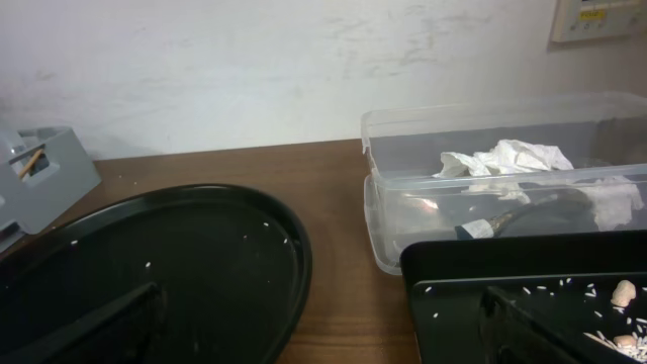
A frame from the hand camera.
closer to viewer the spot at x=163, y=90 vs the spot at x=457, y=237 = spot at x=457, y=237
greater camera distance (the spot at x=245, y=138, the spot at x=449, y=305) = spot at x=245, y=138
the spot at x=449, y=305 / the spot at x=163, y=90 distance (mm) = 574
